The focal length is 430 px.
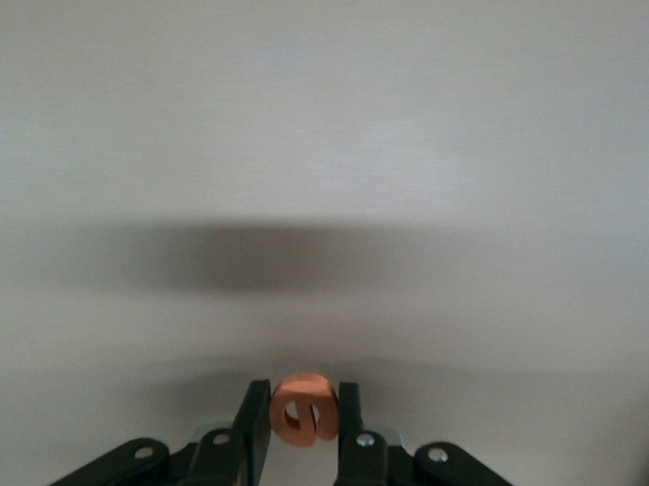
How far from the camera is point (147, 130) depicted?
0.589 feet

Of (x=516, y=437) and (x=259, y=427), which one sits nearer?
(x=259, y=427)

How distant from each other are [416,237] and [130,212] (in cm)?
12.3

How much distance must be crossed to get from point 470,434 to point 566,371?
0.172ft

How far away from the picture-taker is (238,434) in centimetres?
12.0

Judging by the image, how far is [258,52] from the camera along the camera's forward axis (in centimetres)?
17.8

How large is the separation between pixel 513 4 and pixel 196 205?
15.8 cm

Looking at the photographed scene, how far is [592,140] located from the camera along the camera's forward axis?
0.181 meters

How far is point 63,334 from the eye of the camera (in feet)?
0.611

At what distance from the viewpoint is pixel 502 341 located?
188 mm

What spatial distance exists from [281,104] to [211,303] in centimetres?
9.0

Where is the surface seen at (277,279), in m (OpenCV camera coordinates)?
(-0.020, 0.016, 0.185)

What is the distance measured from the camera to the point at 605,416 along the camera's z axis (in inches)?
7.49

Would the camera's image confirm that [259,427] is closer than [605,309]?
Yes

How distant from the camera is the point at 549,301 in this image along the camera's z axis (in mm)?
187

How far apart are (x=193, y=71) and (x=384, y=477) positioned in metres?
0.164

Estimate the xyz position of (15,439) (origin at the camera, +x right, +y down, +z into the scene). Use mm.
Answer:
(-138, 88, 190)

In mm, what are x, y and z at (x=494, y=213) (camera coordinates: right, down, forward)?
(74, -13, 183)

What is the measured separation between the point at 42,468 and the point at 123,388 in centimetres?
5.3

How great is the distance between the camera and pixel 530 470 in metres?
0.193
